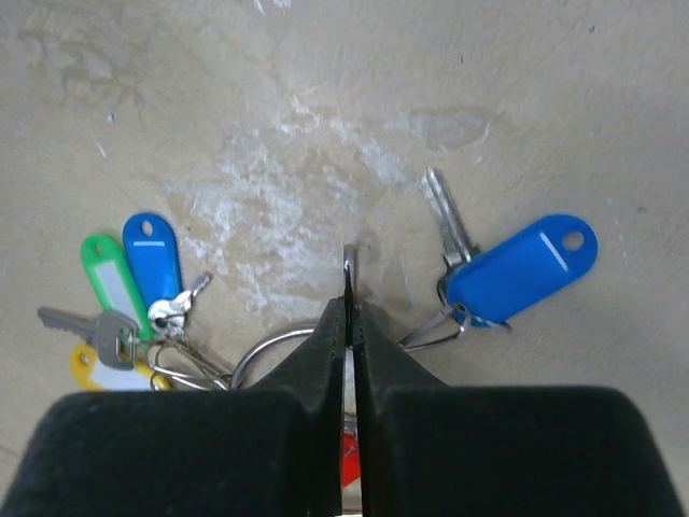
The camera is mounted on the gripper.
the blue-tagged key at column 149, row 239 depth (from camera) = 16 centimetres.
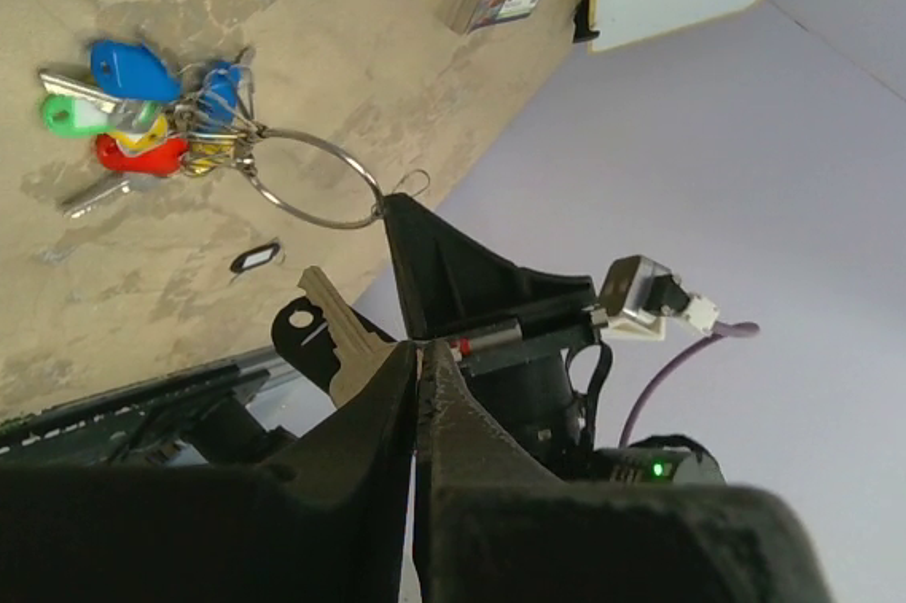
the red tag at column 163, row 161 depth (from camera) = 31 centimetres.
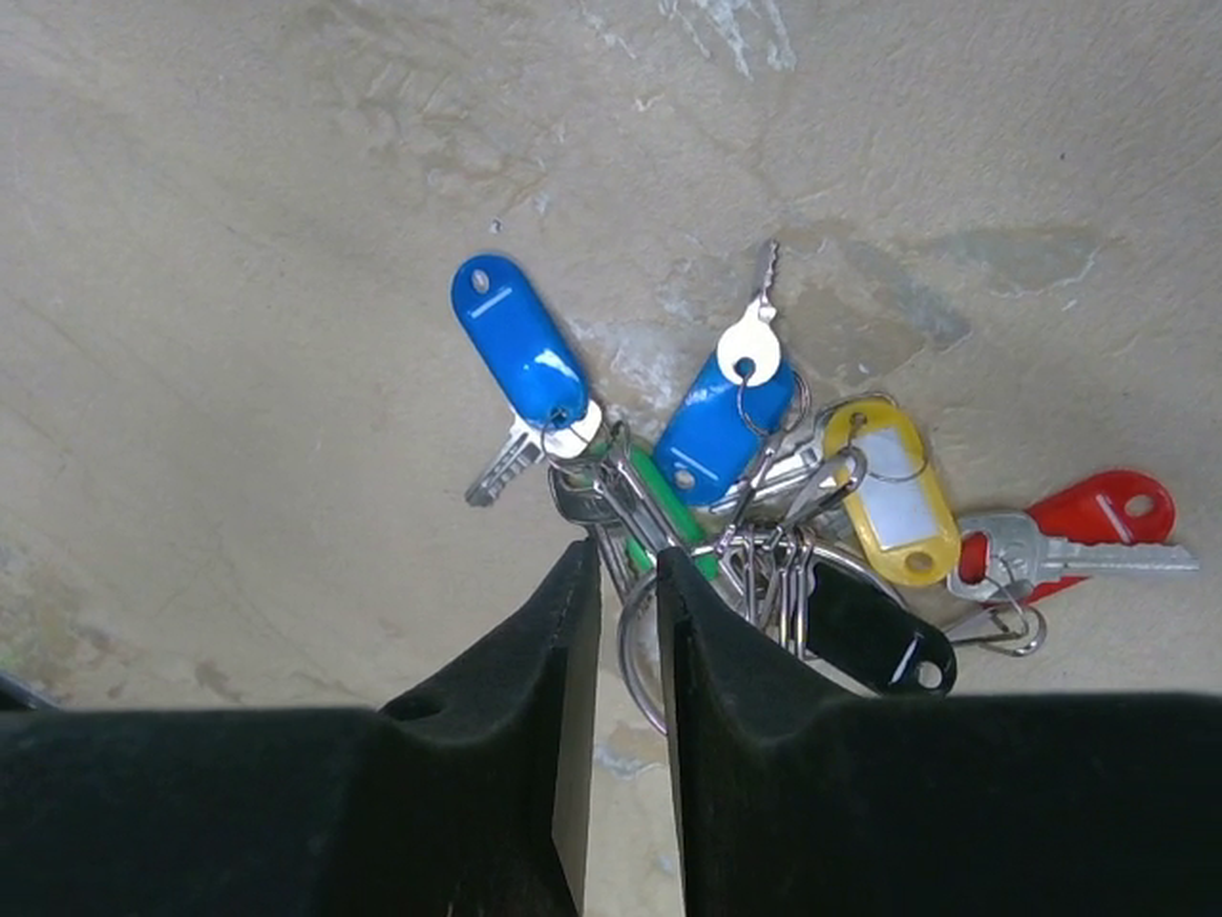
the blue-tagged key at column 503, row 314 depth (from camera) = 19 centimetres.
